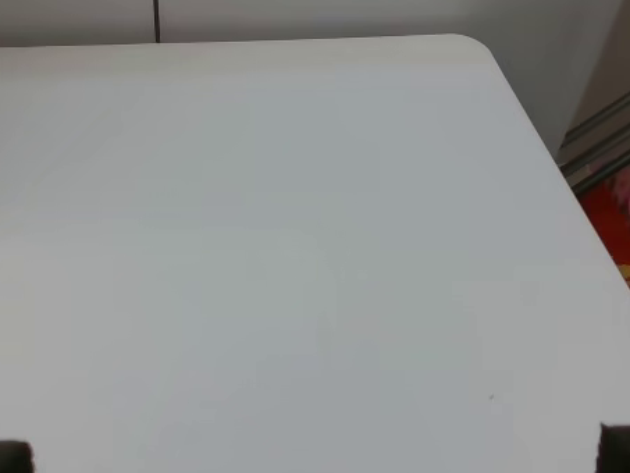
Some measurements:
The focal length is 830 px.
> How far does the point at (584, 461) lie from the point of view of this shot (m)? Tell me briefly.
Roughly 0.420 metres.
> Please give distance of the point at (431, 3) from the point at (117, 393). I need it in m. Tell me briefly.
About 0.437 metres apart.
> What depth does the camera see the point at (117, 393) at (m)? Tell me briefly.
Roughly 0.426 metres from the viewpoint.
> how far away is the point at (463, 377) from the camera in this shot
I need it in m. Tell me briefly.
Maybe 0.451 metres.
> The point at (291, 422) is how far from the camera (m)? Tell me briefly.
About 0.422 metres.
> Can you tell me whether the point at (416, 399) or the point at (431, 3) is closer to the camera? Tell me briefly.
The point at (416, 399) is closer.
